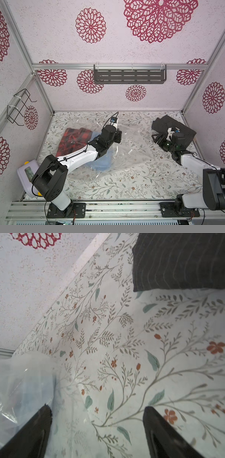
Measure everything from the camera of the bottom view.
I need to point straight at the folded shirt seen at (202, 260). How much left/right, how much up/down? 0.116 meters to the right; 0.100 meters up.
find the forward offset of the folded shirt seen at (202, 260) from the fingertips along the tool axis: Approximately 0.102 meters.
